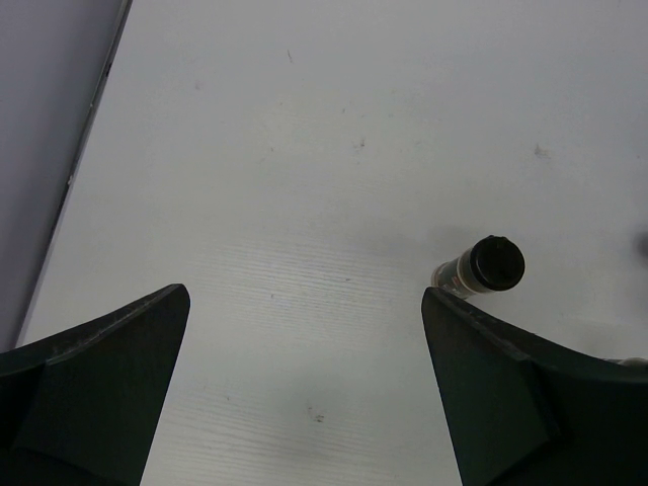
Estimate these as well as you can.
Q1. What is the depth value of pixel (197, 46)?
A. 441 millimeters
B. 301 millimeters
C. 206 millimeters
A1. A.

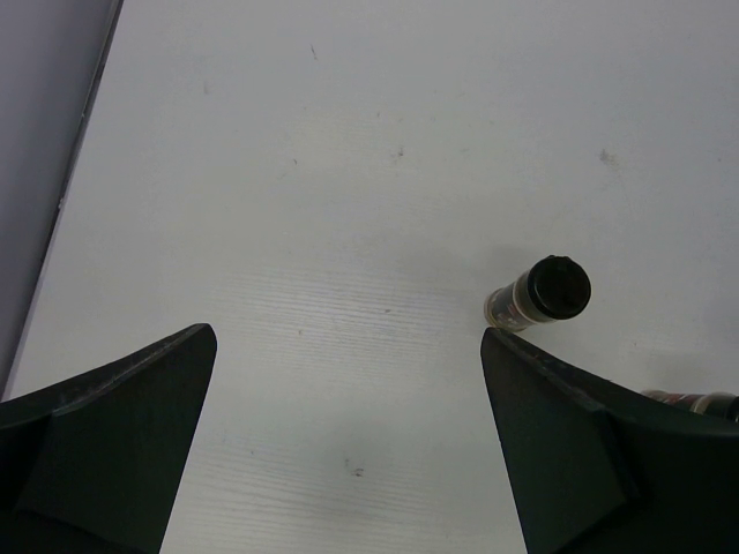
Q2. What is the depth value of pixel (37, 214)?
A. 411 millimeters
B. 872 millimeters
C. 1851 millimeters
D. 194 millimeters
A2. A.

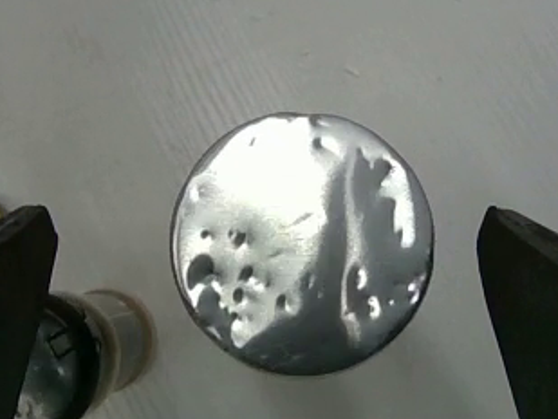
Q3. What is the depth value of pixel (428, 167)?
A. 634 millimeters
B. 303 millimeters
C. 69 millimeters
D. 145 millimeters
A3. B.

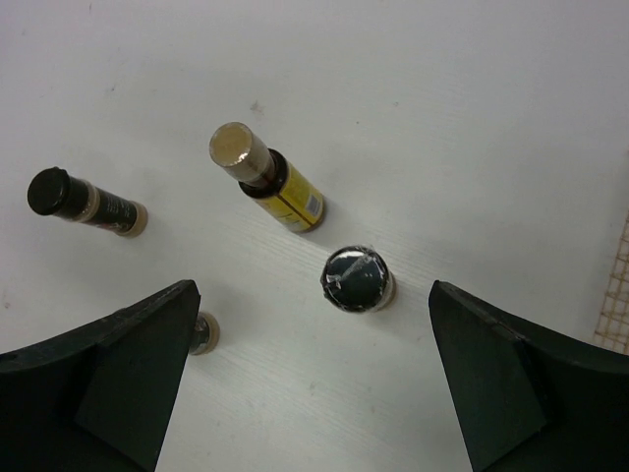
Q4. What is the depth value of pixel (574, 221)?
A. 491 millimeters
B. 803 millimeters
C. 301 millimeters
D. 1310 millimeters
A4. C.

